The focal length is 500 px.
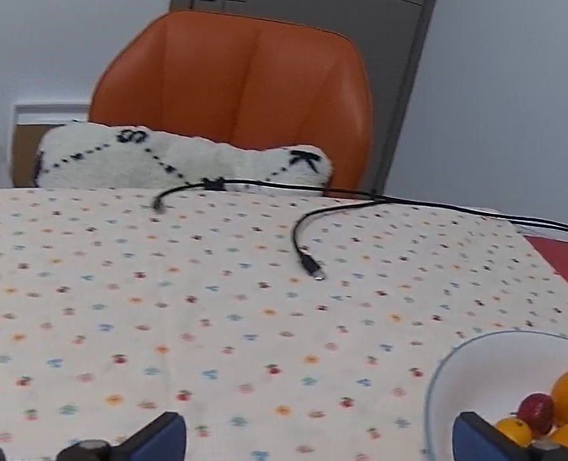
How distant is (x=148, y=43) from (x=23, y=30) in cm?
89.2

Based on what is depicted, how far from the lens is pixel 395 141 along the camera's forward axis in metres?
1.822

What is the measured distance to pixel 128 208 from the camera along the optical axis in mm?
422

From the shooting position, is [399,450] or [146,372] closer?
[399,450]

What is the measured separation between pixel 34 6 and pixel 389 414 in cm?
160.6

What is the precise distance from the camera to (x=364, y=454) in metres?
0.224

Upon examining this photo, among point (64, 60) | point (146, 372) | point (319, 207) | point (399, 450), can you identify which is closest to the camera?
point (399, 450)

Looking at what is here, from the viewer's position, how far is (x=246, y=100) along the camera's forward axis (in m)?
0.838

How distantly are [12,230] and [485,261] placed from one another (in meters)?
0.426

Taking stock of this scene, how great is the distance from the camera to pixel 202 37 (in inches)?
32.00

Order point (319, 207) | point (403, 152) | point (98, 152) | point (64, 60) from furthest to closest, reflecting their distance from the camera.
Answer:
point (403, 152), point (64, 60), point (98, 152), point (319, 207)

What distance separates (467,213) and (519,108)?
2.631 feet

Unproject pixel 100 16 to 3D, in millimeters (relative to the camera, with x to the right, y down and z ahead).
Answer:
(-584, -694, 1401)

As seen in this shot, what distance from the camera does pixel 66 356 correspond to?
0.822ft

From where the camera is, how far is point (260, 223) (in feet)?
1.422

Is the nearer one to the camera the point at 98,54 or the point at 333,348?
the point at 333,348

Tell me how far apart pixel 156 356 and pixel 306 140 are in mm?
581

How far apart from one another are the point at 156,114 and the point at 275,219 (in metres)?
0.465

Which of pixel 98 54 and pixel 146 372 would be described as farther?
pixel 98 54

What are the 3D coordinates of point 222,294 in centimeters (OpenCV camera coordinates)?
(-4.2, 4.2, 33.0)

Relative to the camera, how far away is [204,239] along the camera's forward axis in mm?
393

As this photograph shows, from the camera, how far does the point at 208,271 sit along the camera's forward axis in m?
0.353

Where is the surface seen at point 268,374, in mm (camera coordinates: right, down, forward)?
(-9, 80, 267)
